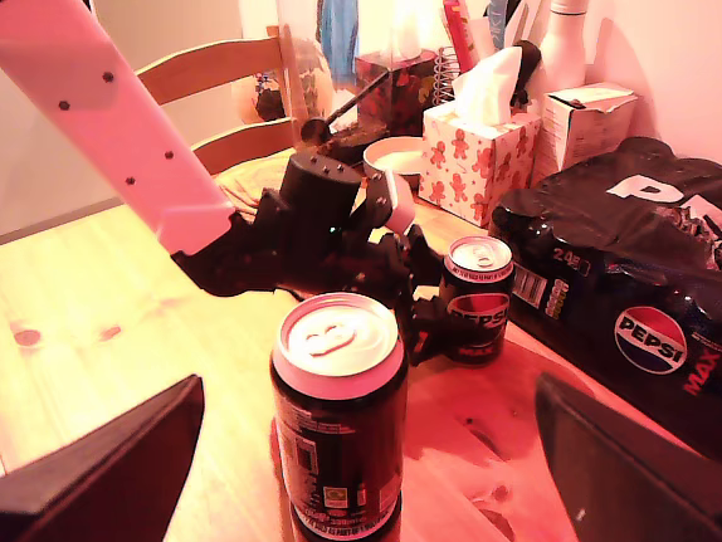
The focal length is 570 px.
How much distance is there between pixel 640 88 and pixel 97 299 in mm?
676

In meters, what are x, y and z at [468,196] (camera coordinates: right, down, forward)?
(0.138, -0.095, 0.728)

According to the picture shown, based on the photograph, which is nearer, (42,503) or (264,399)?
(42,503)

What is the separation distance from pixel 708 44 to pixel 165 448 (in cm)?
69.3

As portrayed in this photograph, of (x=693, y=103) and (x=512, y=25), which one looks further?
(x=512, y=25)

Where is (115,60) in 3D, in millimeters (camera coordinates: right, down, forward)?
(-142, -121, 330)

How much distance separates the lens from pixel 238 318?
607 mm

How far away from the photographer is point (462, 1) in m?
0.747

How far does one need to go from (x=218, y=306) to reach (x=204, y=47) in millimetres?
422

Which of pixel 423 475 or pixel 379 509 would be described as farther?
pixel 423 475

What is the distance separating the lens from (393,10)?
0.923 meters

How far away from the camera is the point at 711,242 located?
1.617 ft

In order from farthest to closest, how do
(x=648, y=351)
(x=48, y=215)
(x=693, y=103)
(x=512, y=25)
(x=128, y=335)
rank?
(x=48, y=215)
(x=512, y=25)
(x=693, y=103)
(x=128, y=335)
(x=648, y=351)

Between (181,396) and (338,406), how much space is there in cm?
13.1

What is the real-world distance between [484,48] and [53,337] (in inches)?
24.63

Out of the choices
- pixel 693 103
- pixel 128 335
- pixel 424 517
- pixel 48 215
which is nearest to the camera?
pixel 424 517

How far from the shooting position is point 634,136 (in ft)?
2.318

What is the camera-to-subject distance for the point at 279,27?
87.9 centimetres

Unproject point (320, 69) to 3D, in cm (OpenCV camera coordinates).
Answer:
(-6.3, -31.1, 88.3)

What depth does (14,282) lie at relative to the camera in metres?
0.667

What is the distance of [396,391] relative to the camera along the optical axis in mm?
250

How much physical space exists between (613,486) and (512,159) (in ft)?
2.115

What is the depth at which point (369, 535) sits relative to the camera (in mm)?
304
